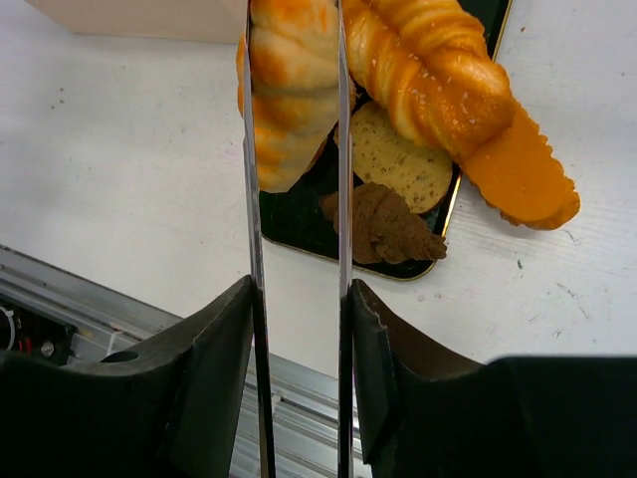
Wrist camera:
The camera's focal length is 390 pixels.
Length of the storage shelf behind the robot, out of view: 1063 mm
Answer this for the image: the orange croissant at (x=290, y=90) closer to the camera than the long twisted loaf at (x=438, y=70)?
Yep
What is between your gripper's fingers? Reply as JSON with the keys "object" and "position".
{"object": "orange and cream ridged bread-like item", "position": "between the two fingers"}
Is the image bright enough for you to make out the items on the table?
Yes, the items on the table are lit well enough to make out.
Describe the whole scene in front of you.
Your two thin gripper fingers reach over a white table toward a dark tray with a gold-coloured rim. Several bread-like items lie on or over the tray, including ridged orange ones, a pale round speckled piece and a darker brown one. Part of a tan box shows at the top, and a metal rail runs along the near edge of the table.
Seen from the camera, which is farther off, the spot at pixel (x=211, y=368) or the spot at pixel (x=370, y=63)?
The spot at pixel (x=370, y=63)
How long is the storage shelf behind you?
The storage shelf behind you is 1063 mm long.
